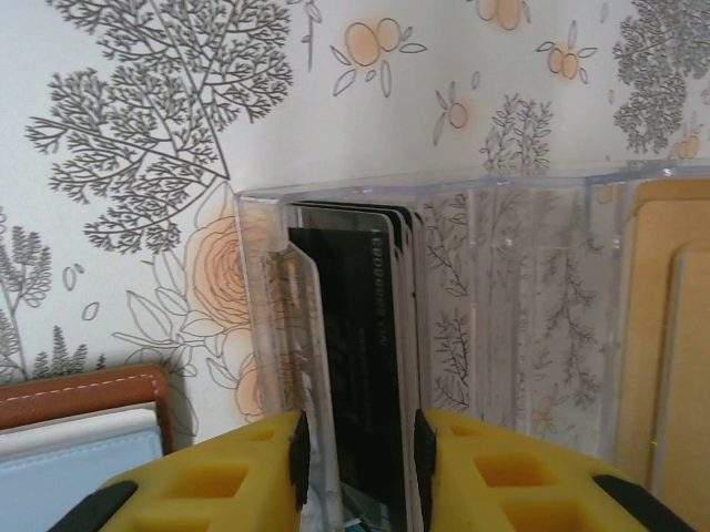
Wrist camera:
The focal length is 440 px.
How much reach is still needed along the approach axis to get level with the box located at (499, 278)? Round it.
9 centimeters
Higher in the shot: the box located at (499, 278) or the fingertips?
the box located at (499, 278)
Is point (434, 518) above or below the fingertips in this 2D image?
below
